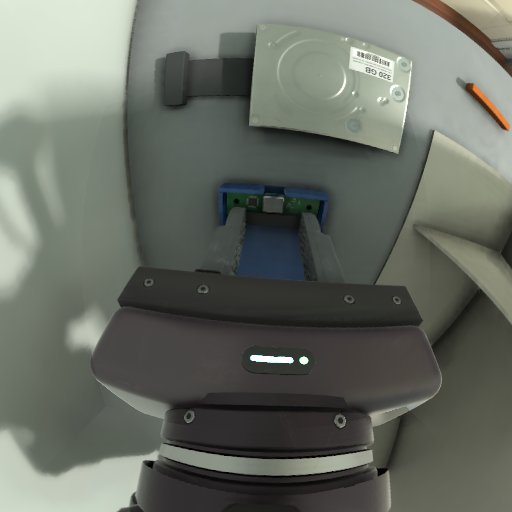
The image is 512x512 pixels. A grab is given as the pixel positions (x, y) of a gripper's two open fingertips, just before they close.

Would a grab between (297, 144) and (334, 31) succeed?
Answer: Yes

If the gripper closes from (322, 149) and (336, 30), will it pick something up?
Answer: Yes

